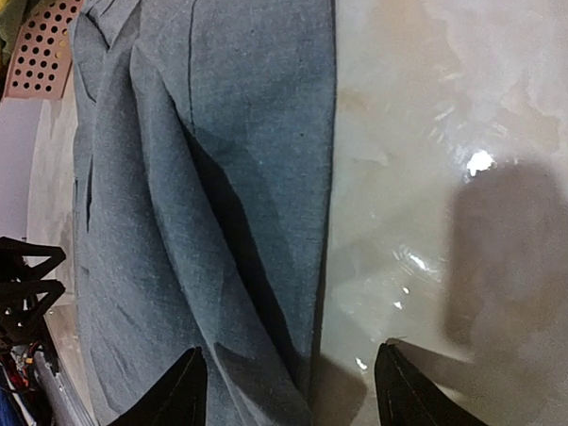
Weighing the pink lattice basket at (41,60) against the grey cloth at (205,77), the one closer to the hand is the grey cloth.
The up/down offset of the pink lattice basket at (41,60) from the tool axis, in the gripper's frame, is 0.119 m up.
